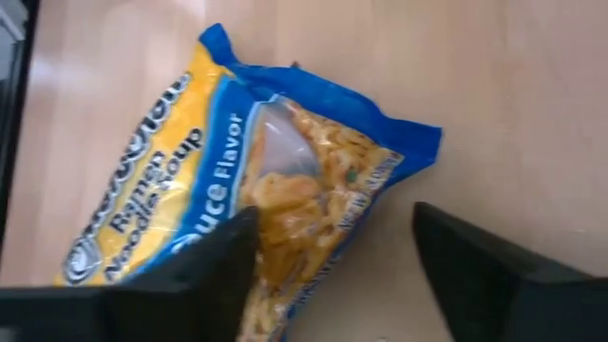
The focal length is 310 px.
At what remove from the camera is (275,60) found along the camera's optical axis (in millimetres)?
128

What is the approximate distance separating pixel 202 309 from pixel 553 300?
0.065m

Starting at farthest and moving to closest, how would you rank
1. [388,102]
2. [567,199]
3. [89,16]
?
[89,16]
[388,102]
[567,199]

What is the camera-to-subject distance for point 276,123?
3.93 inches

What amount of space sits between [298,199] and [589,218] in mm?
80

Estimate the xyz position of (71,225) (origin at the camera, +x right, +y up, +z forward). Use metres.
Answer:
(-0.128, -0.030, 0.170)

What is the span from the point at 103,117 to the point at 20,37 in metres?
0.118

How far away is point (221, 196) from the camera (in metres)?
0.103

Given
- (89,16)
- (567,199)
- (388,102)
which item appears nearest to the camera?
(567,199)

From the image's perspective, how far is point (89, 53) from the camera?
0.590ft

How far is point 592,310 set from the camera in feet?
0.150

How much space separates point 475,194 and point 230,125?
0.266 ft

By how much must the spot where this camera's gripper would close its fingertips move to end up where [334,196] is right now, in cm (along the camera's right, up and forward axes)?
(-0.1, 1.1, -1.6)

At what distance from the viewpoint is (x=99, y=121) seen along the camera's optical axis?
0.558 ft

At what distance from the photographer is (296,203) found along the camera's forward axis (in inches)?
3.72

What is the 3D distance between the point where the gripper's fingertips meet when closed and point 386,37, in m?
0.069

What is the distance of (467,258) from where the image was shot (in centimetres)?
7.4

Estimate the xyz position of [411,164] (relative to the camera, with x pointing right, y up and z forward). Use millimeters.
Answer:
(34, 2, 97)

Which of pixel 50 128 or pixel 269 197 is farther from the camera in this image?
pixel 50 128

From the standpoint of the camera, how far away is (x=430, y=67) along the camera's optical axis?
0.103m

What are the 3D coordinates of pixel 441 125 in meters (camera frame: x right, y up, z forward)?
(0.045, 0.015, 0.100)

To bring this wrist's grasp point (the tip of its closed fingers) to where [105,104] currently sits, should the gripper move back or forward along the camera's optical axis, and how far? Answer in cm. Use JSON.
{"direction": "forward", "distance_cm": 6.0}

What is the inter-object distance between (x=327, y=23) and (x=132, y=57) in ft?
0.363

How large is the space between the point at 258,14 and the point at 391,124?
0.079 m

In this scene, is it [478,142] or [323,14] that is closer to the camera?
[478,142]

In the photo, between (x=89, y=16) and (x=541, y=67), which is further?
(x=89, y=16)

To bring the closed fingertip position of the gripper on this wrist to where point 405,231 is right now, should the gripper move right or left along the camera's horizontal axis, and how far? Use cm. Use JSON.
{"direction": "right", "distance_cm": 2.3}
